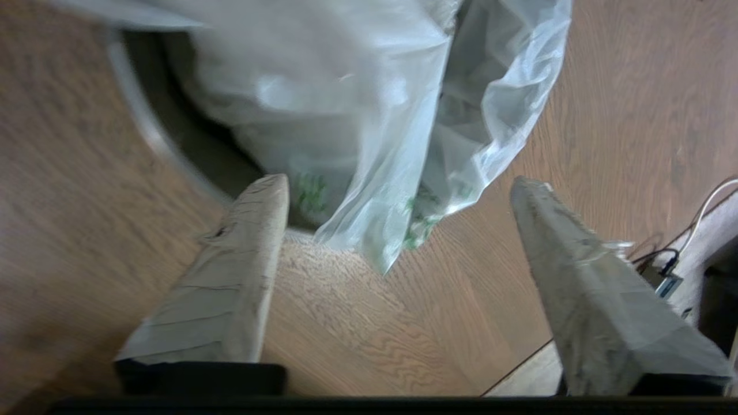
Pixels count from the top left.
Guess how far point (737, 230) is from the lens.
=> About 103.7 cm.
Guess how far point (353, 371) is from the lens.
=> About 72.1 cm.
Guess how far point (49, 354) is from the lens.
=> About 46.8 cm.
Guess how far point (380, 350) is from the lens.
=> About 72.6 cm.
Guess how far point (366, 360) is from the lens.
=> About 72.2 cm.
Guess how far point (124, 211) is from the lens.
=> About 42.9 cm.
